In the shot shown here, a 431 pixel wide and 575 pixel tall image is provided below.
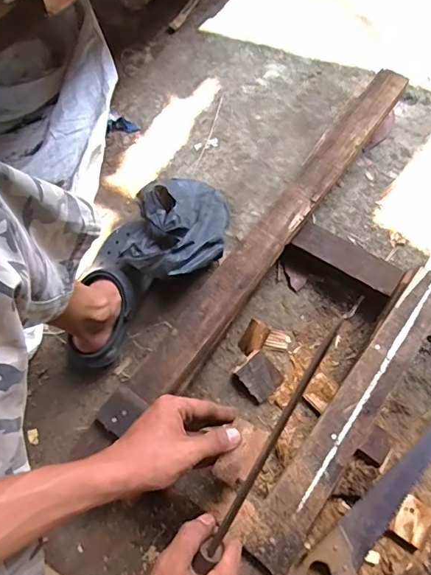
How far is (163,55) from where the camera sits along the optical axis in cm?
108.8

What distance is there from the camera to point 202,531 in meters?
0.399

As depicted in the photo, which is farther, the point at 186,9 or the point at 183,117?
the point at 186,9

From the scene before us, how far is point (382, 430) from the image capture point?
0.763m

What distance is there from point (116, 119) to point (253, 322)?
0.549 m

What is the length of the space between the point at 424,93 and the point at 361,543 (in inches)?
35.68

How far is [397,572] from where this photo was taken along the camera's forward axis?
2.197ft

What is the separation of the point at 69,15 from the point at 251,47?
41.6cm

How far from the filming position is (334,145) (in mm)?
848

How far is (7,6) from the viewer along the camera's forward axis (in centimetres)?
64.6

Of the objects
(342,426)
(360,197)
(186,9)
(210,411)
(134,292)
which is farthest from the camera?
(186,9)

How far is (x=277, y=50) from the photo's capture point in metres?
1.083

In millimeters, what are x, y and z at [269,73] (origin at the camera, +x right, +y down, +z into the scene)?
(124, -494, 1054)

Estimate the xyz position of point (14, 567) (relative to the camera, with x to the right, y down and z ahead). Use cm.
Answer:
(-17.4, 24.2, 39.7)

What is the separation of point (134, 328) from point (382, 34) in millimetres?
920

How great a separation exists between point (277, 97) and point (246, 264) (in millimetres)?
483

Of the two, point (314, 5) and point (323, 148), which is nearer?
point (323, 148)

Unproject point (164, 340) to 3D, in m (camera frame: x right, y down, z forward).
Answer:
(-0.079, 0.083, 0.716)

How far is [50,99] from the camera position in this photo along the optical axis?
3.232 ft

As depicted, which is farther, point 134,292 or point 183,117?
point 183,117

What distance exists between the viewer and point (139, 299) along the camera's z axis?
32.74 inches

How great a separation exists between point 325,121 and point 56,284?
0.730 metres

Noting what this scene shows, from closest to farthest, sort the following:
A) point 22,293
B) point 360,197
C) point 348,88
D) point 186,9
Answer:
point 22,293
point 360,197
point 348,88
point 186,9
